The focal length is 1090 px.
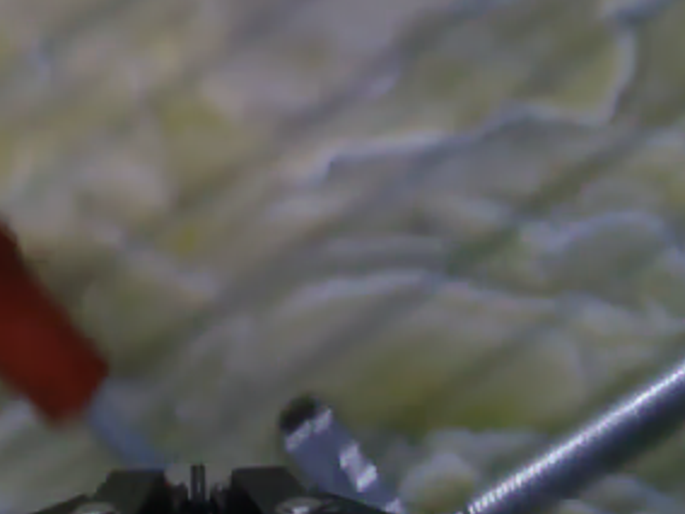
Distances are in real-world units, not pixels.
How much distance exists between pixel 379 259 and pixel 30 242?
13.5 centimetres

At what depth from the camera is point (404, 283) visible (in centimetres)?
43.1

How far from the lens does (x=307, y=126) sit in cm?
41.6

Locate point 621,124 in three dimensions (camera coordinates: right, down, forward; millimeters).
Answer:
(107, -52, 435)

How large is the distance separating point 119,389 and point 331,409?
8.3 centimetres

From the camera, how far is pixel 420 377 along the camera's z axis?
438 millimetres

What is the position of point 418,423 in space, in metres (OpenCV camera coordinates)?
(0.029, 0.065, 0.441)

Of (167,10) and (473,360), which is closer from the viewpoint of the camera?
(167,10)

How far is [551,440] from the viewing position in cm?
45.1

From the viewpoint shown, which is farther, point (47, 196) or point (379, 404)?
point (379, 404)

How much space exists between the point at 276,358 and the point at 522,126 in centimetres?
13.1

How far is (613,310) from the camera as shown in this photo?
1.465 ft

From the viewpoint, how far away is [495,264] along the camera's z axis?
1.430 ft

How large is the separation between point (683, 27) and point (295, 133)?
15.5 centimetres

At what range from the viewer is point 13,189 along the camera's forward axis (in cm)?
40.1

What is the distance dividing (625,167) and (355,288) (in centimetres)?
11.5

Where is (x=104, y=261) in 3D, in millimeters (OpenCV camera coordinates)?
(-91, 2, 411)

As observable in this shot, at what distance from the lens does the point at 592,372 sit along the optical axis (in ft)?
1.473

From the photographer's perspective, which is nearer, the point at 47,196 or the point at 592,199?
the point at 47,196

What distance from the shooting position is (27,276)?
37.3 cm

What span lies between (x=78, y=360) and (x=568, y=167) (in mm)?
201
